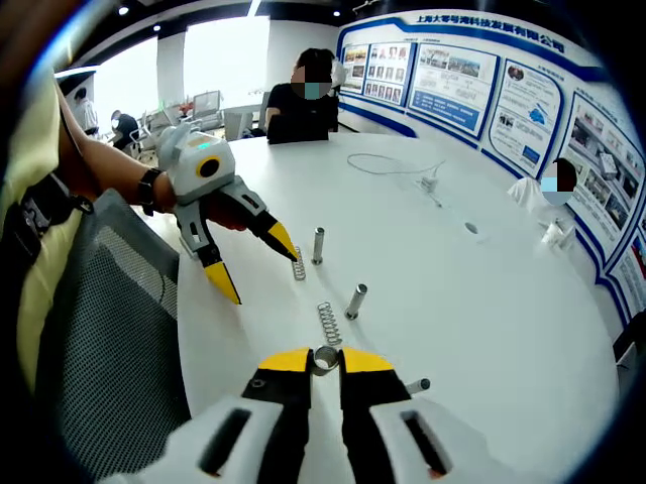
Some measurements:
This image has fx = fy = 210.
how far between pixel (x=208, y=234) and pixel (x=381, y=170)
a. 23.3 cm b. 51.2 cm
b
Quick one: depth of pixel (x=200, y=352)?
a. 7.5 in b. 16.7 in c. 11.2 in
a
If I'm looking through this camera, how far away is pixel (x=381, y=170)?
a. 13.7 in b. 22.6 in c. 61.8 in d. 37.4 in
b
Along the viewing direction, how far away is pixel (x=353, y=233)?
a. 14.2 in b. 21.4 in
a
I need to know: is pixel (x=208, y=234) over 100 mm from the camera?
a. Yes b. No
a
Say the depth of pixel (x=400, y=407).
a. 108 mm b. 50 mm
b
